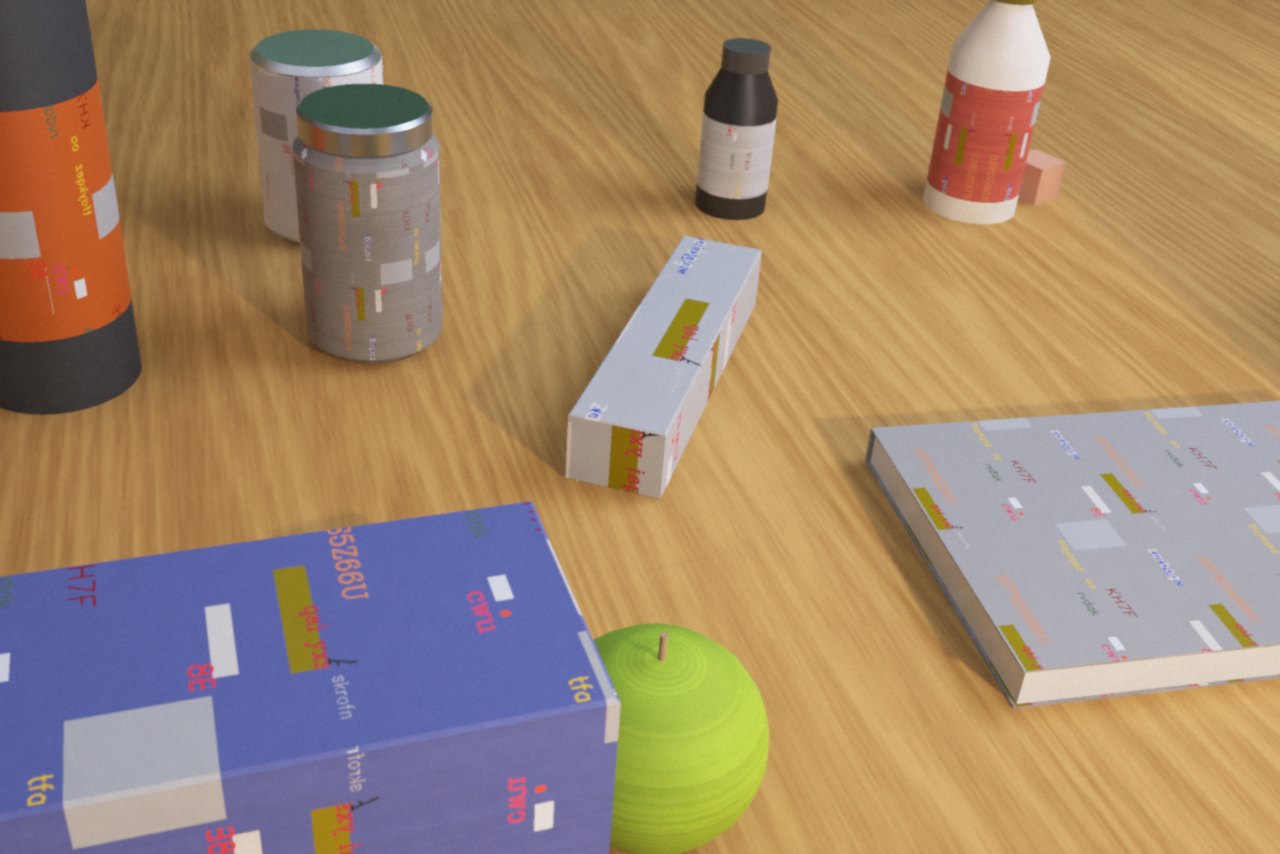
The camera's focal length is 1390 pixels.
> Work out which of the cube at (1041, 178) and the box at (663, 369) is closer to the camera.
the box
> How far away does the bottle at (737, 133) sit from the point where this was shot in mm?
863 mm
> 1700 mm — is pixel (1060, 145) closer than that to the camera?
yes
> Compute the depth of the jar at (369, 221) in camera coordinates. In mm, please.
668 mm
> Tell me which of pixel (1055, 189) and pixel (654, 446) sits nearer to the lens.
pixel (654, 446)
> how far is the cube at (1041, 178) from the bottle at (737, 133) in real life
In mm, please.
223 mm
